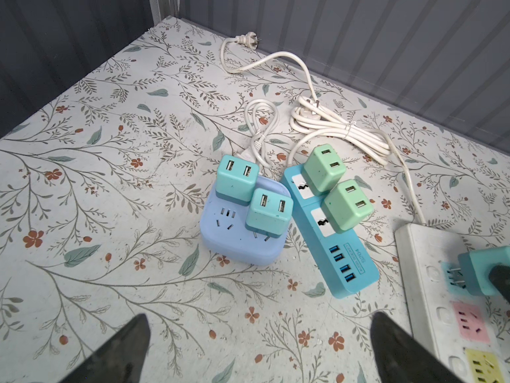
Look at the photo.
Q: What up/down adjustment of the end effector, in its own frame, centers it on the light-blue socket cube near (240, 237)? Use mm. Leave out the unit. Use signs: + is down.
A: +54
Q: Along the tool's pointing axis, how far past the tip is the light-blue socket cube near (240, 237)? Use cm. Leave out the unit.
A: 13.5
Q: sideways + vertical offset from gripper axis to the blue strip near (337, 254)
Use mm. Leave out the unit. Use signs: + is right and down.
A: [+90, +76]
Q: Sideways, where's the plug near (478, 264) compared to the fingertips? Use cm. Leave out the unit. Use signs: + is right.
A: +22.9
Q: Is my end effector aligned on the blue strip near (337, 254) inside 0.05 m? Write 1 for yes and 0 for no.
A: 0
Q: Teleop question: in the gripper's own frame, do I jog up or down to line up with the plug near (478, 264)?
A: down
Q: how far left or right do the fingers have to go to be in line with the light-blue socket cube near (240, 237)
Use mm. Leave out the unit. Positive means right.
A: -18
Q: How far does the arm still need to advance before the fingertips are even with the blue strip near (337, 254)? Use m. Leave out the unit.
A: 0.135
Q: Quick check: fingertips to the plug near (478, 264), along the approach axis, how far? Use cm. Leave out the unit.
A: 11.3
